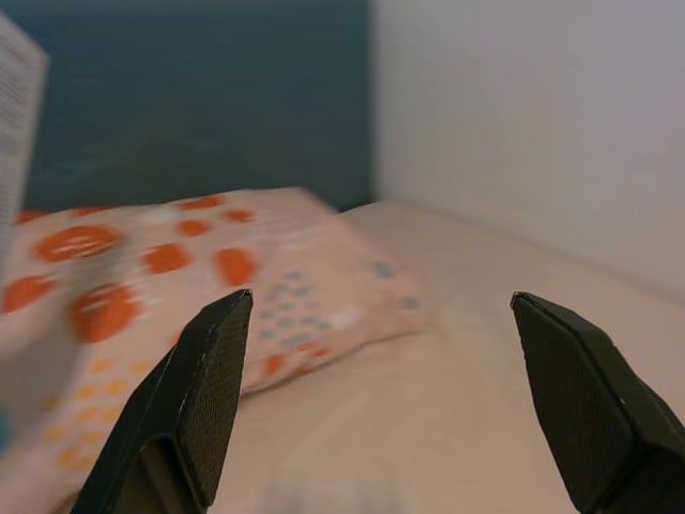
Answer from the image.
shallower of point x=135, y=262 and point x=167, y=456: point x=167, y=456
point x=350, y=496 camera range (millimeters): 411
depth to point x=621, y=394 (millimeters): 71
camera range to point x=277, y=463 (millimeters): 455
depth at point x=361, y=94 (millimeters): 922
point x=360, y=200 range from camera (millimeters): 1006
